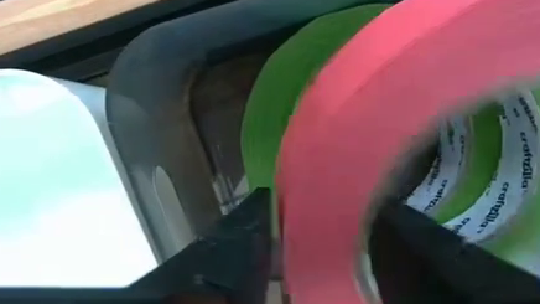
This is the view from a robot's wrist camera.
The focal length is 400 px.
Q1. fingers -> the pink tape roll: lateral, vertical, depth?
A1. right 3.5 cm, up 4.9 cm, back 0.9 cm

